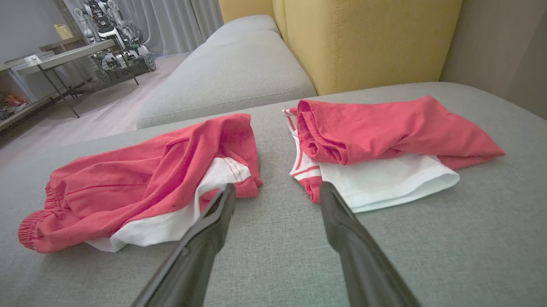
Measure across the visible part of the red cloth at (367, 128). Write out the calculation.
Real size ≈ 21.5 cm
Edges: (297, 126), (487, 134)
Apparent size = √((487 − 297)² + (134 − 126)²) = 190 px
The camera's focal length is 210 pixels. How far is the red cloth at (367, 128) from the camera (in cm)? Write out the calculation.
Depth = focal length × real size / apparent size = 210 × 21.5 / 190 = 23.8 cm
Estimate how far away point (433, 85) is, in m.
0.427
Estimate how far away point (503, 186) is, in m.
0.206
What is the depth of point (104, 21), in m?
2.149
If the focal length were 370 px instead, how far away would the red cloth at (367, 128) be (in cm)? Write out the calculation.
Depth = focal length × real size / apparent size = 370 × 21.5 / 190 = 41.9 cm
